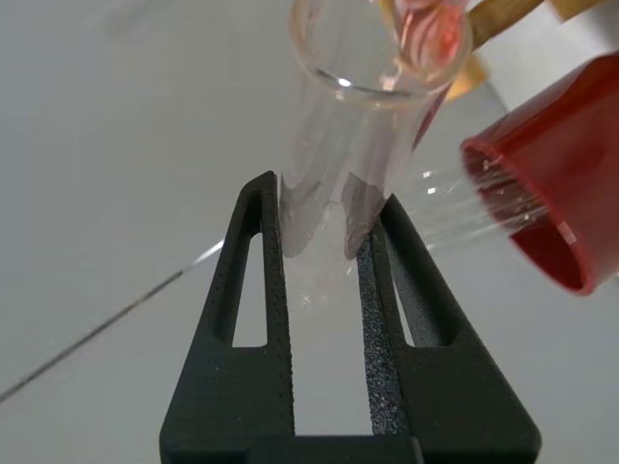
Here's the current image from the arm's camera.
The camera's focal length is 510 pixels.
How do the dark red cup at column 609, row 141 and the spot at pixel column 252, row 384 compare, which is closer to the camera?
Answer: The spot at pixel column 252, row 384.
Checking: how far is the spot at pixel column 65, row 56 from my camera right now?
Answer: 39.7 cm.
Is the spot at pixel column 197, row 439 less than 10 cm away from where the picture was taken? Reply YES or NO.
Answer: YES.
What's the camera's distance to the spot at pixel column 556, row 275?
Answer: 23.8 cm.
